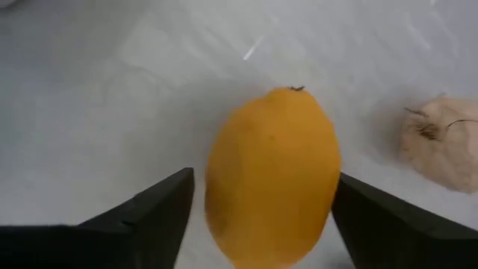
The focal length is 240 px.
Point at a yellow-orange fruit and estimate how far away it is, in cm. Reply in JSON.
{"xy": [272, 175], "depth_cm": 8.4}
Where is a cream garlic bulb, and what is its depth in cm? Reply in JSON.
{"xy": [441, 146], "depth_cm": 10.4}
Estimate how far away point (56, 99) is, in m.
0.117
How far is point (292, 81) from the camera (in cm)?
12.5
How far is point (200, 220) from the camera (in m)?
0.131
